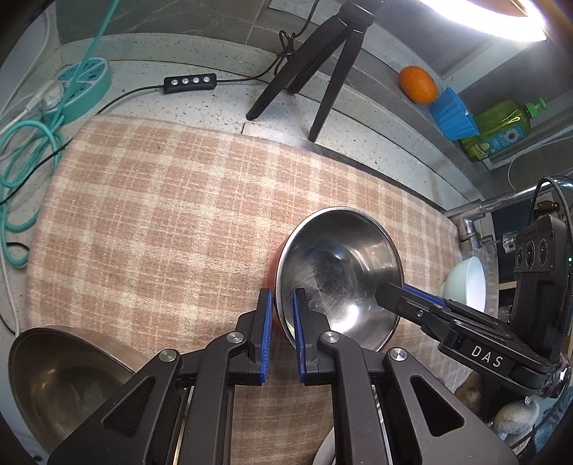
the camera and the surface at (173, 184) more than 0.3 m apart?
No.
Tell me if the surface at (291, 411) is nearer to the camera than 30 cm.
Yes.
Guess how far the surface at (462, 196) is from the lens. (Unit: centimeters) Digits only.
47.3
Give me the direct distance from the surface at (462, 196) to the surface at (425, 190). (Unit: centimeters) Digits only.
25.5
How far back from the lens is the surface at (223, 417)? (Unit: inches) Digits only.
1.7
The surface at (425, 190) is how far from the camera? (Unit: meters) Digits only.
0.373
